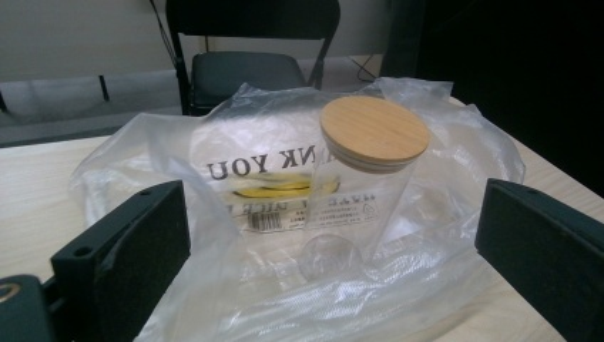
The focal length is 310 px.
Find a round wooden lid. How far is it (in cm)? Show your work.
Location: (373, 131)
Edges: (321, 118), (423, 152)
Apparent size = √((423 − 321)² + (152 − 118)²) = 108 px
Physical size ≈ 6.3 cm
Distance = focal length × physical size / apparent size = 310 × 6.3 / 108 = 18.1 cm
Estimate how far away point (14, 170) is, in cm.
34.4
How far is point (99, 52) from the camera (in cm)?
128.4
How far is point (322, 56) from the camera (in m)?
0.994
